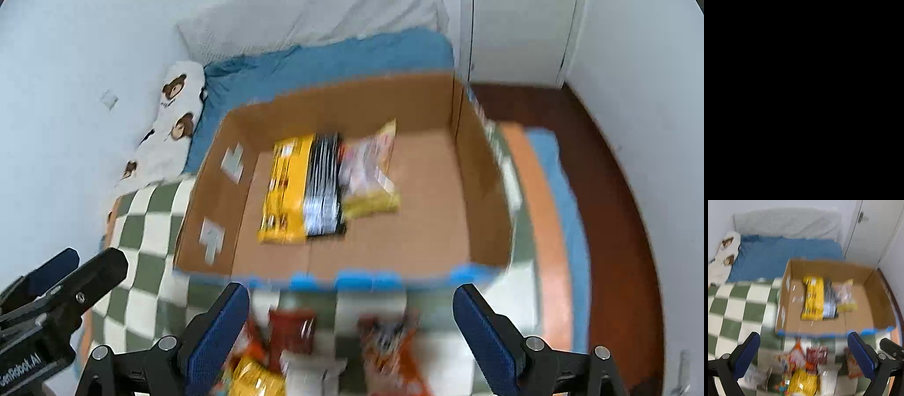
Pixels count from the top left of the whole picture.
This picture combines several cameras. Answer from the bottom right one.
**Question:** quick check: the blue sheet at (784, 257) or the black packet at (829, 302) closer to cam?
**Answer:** black packet

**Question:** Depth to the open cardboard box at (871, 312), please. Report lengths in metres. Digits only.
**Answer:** 0.386

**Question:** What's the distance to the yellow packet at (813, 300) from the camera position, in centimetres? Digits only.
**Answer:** 35.8

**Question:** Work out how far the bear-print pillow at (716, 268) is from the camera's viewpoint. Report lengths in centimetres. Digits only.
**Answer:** 83.8

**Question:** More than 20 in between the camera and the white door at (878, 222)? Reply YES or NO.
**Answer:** YES

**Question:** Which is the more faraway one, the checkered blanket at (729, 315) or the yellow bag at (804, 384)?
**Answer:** checkered blanket

